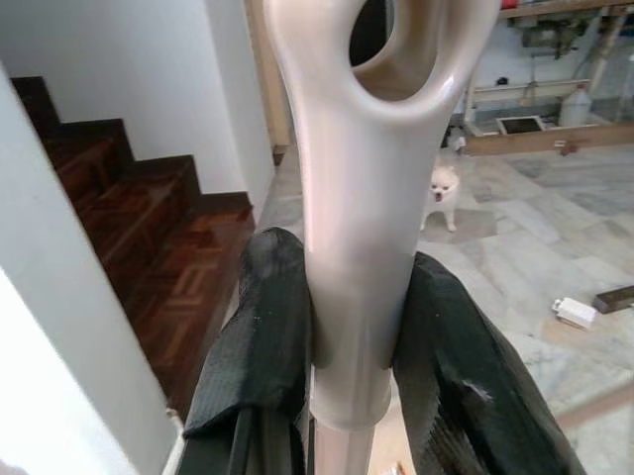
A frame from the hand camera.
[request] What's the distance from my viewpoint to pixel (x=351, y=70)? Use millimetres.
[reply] 57 millimetres.
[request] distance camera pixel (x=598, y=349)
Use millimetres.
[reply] 1016 millimetres.
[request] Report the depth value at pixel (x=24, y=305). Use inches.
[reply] 19.7 inches.
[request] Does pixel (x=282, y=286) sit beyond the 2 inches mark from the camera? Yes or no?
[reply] Yes.
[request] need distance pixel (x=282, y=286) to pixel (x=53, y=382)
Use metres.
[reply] 0.665 metres.
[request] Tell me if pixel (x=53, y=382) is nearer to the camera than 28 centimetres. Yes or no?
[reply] No.
